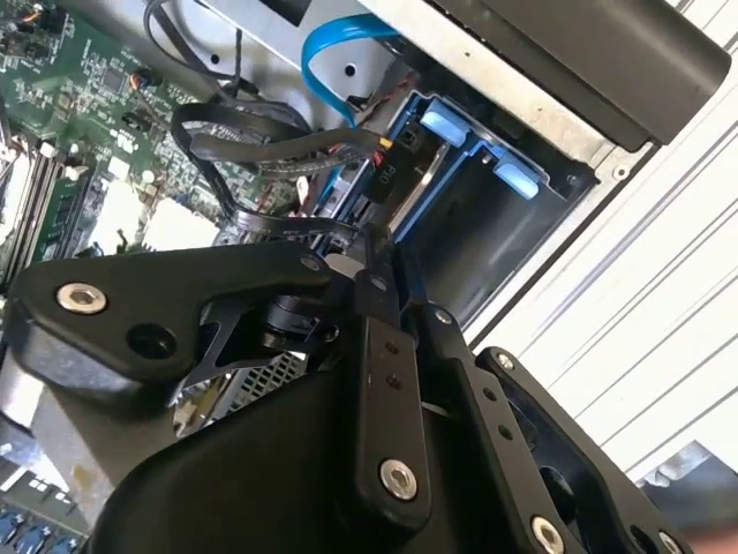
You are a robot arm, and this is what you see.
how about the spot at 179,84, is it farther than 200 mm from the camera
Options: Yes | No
Yes
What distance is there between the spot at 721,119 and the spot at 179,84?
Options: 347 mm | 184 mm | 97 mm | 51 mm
347 mm
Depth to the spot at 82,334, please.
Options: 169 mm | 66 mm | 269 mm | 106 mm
66 mm
